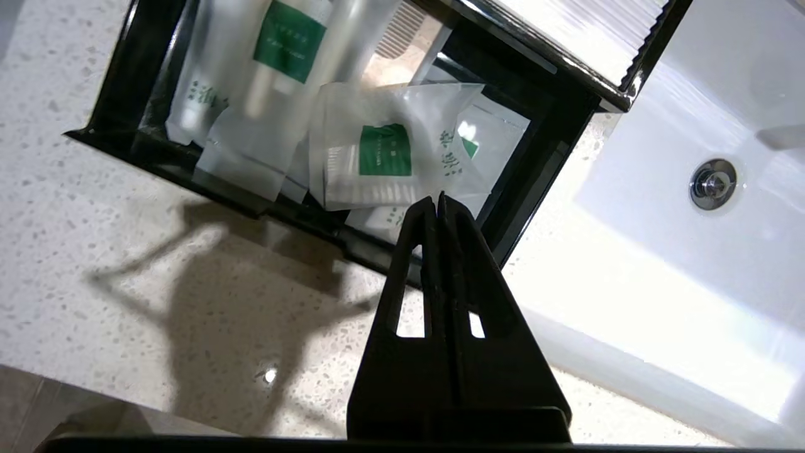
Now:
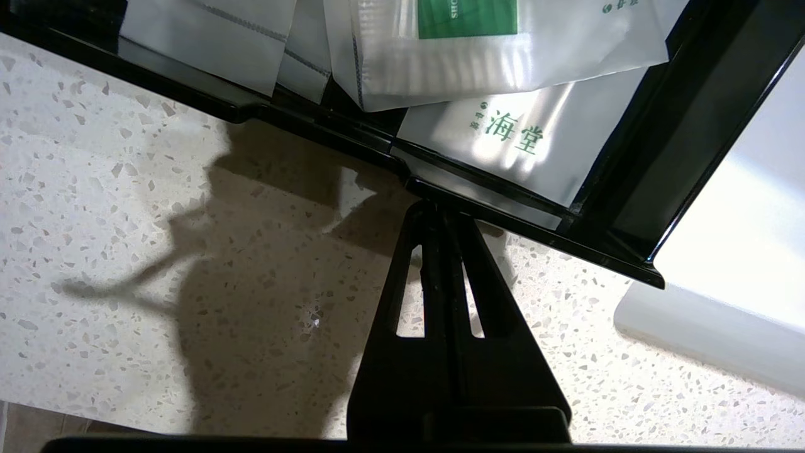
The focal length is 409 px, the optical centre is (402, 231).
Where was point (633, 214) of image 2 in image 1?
[493, 255]
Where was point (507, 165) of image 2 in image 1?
hidden
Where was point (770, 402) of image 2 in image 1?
[615, 404]
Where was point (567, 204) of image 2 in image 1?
hidden
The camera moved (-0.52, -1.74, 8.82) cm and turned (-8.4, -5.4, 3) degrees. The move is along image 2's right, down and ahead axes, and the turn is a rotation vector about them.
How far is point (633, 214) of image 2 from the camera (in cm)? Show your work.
Match in image 1: (493, 255)
Lens distortion: small
Without the rotation = (493, 255) rotated by (8.4, 5.4, -3) degrees = (534, 189)
Parallax in x = 534 - 633 = -99 px
Pixels from centre = 534 - 402 = 132 px
Depth = (focal length * move right - pixels from centre * move ahead) / parallax = (409 * (-0.52) - 132 * 8.82) / (-99) = (-212.68 - 1164.24) / (-99) = -1376.92 / (-99) = 13.9 cm
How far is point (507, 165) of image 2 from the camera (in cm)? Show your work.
Match in image 1: hidden, so can't triangulate
Estimated depth: about 14.5 cm
